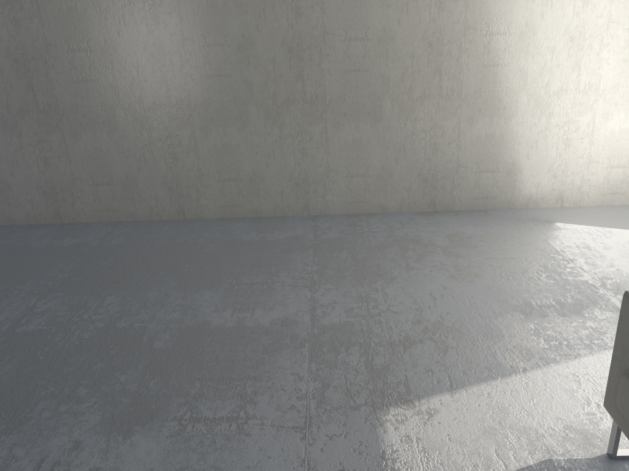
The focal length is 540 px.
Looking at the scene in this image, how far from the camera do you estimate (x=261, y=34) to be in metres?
3.88

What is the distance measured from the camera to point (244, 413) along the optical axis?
6.95 ft

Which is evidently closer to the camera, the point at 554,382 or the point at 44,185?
the point at 554,382

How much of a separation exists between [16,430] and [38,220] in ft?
8.89

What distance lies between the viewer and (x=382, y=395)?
2186mm

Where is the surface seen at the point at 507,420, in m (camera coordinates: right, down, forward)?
(0.71, 0.69, 2.02)

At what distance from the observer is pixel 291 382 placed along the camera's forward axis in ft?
7.51

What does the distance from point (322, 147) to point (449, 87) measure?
3.38 ft

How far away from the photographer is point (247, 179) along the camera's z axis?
4.26 meters

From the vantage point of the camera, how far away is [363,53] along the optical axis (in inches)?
154

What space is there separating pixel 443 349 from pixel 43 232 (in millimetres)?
3227

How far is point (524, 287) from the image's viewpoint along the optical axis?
3.03 meters

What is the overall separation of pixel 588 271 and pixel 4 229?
4223 millimetres

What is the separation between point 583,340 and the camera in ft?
8.23

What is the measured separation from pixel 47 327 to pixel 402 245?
2197 mm

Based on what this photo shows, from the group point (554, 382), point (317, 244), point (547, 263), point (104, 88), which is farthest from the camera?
point (104, 88)

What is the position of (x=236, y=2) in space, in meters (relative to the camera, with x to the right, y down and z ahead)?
(-0.54, -1.63, 3.81)

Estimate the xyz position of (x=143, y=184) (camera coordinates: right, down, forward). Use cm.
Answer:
(-134, -40, 428)

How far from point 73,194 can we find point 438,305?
302 centimetres

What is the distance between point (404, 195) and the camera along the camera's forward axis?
4.29 m

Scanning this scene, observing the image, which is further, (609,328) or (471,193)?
(471,193)

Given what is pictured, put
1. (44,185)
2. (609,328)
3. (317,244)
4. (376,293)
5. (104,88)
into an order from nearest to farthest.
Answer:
1. (609,328)
2. (376,293)
3. (317,244)
4. (104,88)
5. (44,185)
